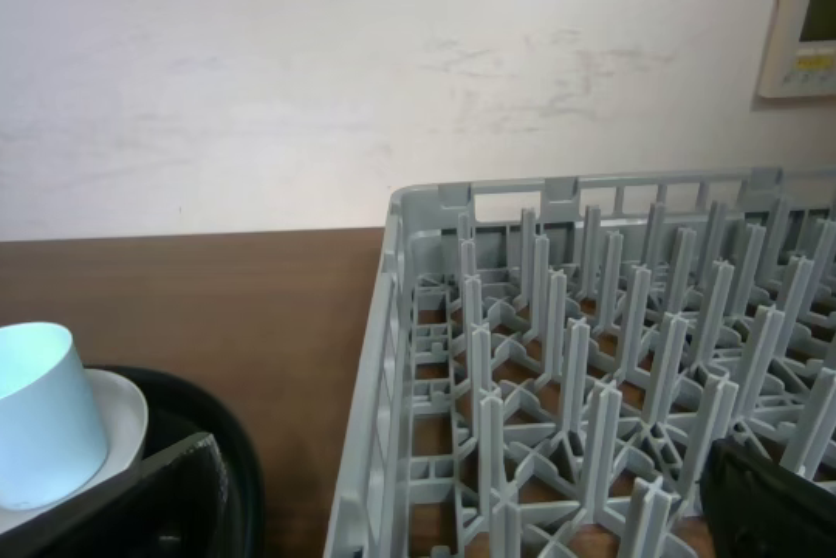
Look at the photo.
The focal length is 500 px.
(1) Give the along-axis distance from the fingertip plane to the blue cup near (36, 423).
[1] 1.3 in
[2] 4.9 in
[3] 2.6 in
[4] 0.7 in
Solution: 2
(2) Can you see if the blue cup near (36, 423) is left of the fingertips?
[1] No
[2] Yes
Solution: 2
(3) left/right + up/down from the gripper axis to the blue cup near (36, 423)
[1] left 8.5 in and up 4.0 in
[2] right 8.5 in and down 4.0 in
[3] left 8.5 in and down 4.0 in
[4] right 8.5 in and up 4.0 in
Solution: 3
